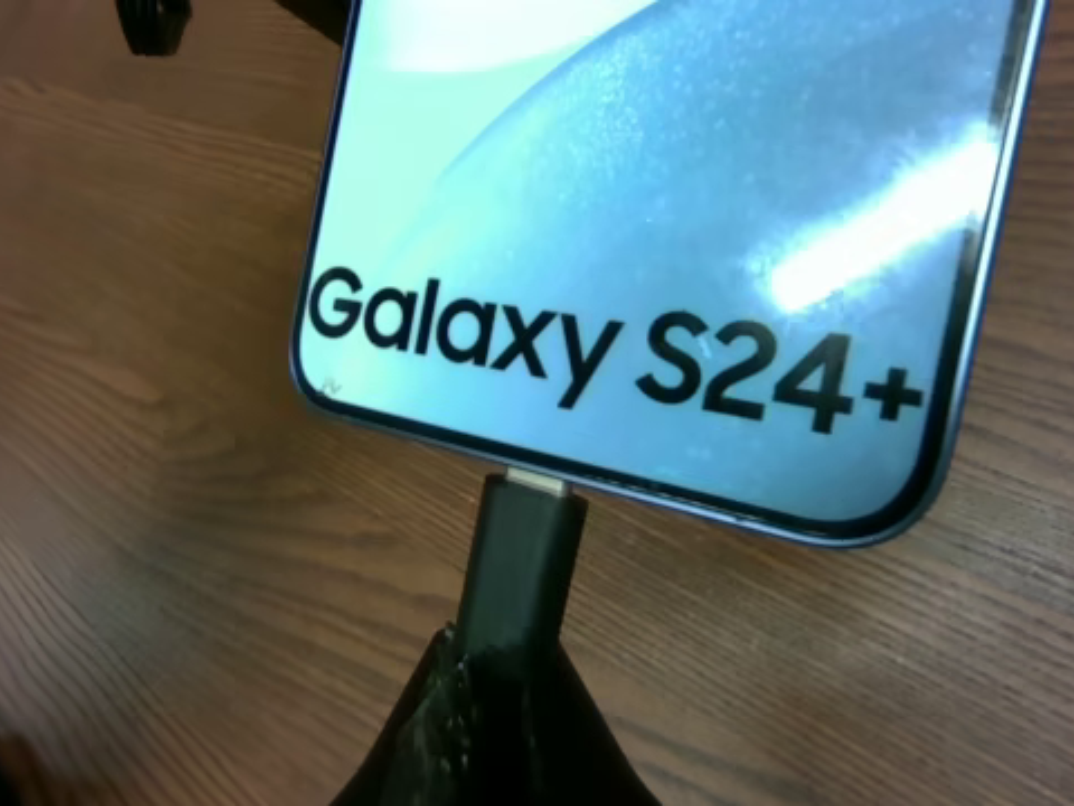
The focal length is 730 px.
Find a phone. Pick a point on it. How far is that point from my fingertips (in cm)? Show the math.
Where the fingertips would meet: at (513, 667), depth ≈ 9.5 cm
Phone: at (663, 191), depth ≈ 7.3 cm
Ahead = object depth - fingertip depth = 7.3 - 9.5 = -2.2 cm
Right of the fingertips ≈ 1.5 cm
Down from the fingertips ≈ -5.6 cm
Distance = sqrt(ahead^2 + right^2 + down^2) = sqrt((-2.2)^2 + 1.5^2 + (-5.6)^2) = 6.2 cm
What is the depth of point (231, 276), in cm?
41.4
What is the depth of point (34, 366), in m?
0.473
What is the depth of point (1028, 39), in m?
0.062
